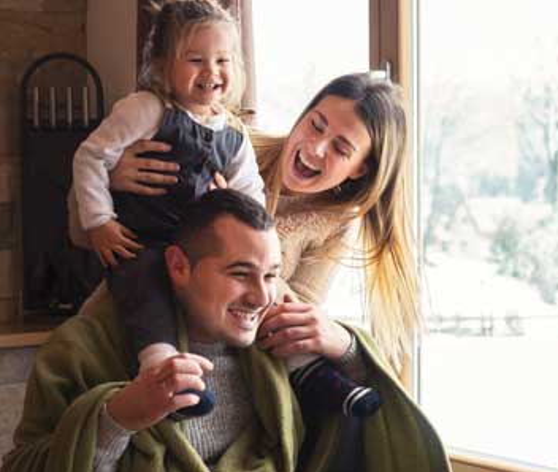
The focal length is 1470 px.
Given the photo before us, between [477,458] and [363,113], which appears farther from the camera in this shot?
[477,458]

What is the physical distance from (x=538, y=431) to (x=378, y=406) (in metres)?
0.74

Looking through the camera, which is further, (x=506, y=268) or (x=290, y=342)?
(x=506, y=268)

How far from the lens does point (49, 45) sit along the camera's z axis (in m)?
4.69

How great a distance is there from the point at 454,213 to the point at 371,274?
0.54m

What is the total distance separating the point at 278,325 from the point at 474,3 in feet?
3.68

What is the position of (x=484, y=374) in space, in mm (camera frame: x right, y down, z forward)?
(493, 333, 3556)

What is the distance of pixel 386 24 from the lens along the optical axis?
147 inches

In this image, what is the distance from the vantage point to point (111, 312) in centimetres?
285

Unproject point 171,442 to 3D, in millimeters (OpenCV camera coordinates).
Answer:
(-189, 366, 2604)

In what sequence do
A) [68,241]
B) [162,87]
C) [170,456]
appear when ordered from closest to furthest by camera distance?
[170,456] < [162,87] < [68,241]

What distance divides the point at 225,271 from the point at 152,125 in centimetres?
54

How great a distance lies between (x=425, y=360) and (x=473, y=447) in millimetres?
260

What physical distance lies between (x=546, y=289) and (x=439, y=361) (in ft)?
1.39

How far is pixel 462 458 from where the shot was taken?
3.56 meters

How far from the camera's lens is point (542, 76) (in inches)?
132

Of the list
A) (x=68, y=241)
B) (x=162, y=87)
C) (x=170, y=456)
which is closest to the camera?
(x=170, y=456)

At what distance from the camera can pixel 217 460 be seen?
9.07 ft

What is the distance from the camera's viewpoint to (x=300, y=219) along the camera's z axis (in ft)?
10.3

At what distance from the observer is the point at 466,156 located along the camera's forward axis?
3561mm

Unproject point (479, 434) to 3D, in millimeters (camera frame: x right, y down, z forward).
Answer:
(485, 481, 3578)

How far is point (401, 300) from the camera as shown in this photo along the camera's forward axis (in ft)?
10.5
